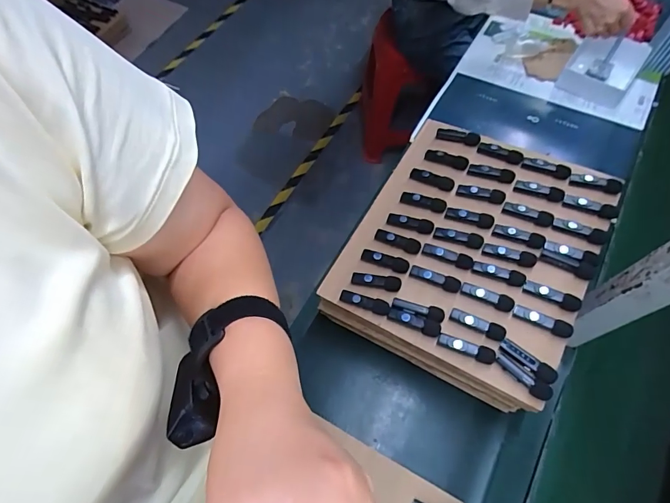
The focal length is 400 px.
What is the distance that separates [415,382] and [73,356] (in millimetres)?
512

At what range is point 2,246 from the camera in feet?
0.56

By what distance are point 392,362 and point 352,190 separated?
1.13 metres

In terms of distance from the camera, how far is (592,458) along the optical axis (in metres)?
0.63

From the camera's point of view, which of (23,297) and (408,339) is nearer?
(23,297)

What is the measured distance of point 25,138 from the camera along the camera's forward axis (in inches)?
6.64

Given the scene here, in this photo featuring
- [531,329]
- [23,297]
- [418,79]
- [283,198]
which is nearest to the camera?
[23,297]

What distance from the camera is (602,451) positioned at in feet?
2.04

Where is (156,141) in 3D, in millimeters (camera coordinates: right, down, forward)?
(-106, -65, 240)

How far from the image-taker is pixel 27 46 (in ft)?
0.55

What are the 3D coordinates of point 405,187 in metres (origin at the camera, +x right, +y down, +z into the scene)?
(0.107, -0.097, 0.610)

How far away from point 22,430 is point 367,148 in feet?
5.24

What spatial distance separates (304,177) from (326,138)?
20.3 centimetres

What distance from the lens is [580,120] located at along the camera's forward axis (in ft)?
2.67

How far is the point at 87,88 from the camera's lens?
19.6cm

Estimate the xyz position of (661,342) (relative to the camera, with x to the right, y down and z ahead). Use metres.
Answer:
(0.486, 0.135, 0.603)

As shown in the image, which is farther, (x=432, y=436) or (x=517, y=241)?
(x=432, y=436)

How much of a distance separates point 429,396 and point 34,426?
529 mm

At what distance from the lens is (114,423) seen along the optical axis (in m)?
0.21

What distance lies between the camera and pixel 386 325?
51.5 cm

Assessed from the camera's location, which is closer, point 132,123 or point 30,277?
point 30,277

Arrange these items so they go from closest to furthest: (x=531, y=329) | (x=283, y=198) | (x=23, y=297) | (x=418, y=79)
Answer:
(x=23, y=297)
(x=531, y=329)
(x=418, y=79)
(x=283, y=198)

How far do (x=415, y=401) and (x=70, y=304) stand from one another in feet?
1.73
